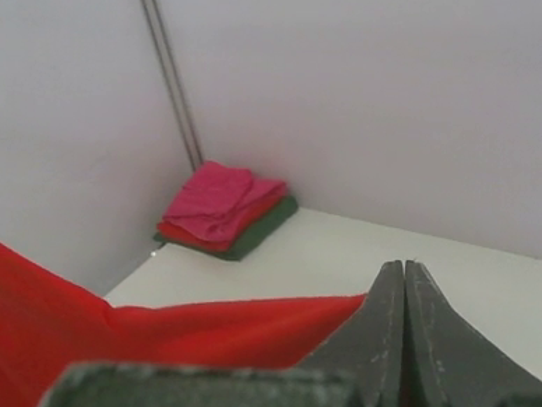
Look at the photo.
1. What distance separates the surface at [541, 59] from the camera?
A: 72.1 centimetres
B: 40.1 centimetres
A: 72.1 centimetres
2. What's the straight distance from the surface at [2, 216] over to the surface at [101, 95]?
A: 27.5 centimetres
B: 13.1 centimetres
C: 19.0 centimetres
A: 27.5 centimetres
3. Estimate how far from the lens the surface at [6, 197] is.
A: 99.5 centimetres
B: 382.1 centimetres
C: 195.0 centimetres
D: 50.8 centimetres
A: 99.5 centimetres
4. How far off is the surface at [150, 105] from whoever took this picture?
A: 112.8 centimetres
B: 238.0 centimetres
A: 112.8 centimetres
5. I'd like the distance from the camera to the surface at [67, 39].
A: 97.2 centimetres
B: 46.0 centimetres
A: 97.2 centimetres
